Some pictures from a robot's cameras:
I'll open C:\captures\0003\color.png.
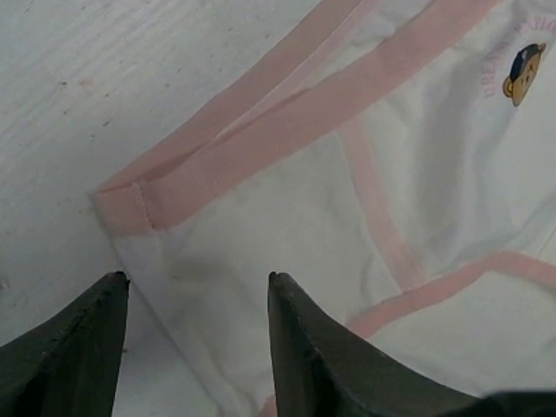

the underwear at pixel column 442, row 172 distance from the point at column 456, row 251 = 3.1 cm.
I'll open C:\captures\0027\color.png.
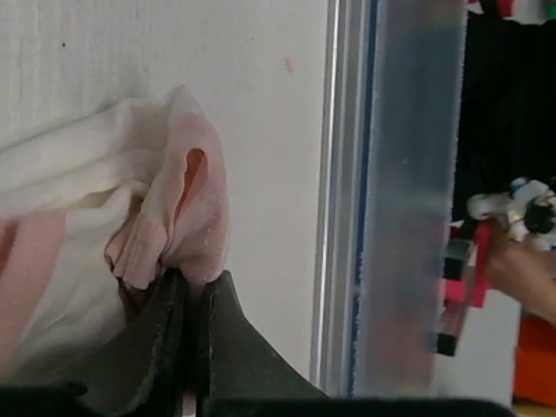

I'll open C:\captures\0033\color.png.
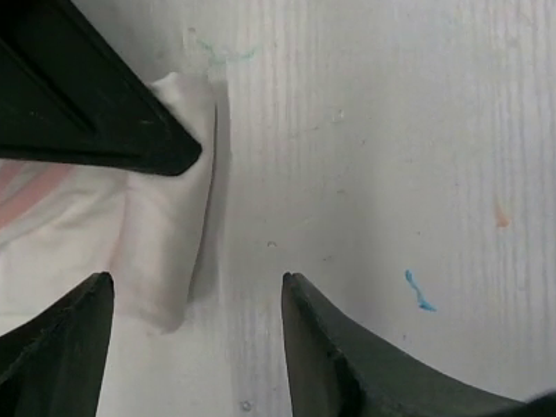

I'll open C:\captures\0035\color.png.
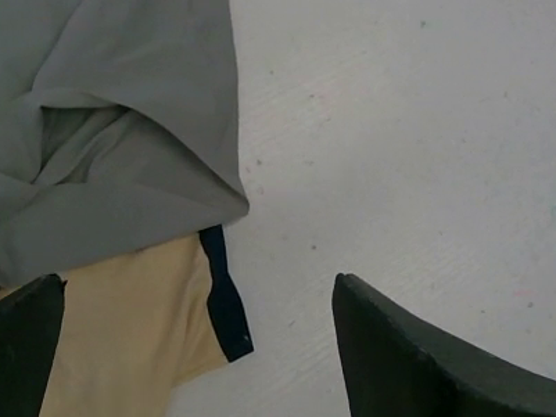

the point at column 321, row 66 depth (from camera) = 32.9 cm.
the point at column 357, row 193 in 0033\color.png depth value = 19.2 cm.
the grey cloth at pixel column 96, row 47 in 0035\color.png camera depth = 27.1 cm.
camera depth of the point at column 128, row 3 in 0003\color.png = 16.3 cm.
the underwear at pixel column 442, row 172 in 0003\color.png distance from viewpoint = 20.5 cm.
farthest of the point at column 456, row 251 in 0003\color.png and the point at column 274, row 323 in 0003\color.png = The point at column 456, row 251 in 0003\color.png.
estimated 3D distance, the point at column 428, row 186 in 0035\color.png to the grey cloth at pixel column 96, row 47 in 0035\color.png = 21.1 cm.
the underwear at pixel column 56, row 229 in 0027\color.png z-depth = 9.7 cm.
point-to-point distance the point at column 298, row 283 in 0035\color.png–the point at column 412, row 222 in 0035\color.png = 8.0 cm.
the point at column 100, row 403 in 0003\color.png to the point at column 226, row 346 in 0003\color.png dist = 8.5 cm.
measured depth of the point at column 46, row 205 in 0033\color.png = 21.9 cm.
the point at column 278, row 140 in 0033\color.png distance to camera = 19.5 cm.
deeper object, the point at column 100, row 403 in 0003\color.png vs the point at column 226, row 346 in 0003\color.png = The point at column 226, row 346 in 0003\color.png.
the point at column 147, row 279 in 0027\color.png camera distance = 12.5 cm.
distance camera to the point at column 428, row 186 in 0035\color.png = 34.1 cm.
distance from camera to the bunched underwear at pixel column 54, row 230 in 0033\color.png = 22.0 cm.
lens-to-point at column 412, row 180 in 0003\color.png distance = 20.2 cm.
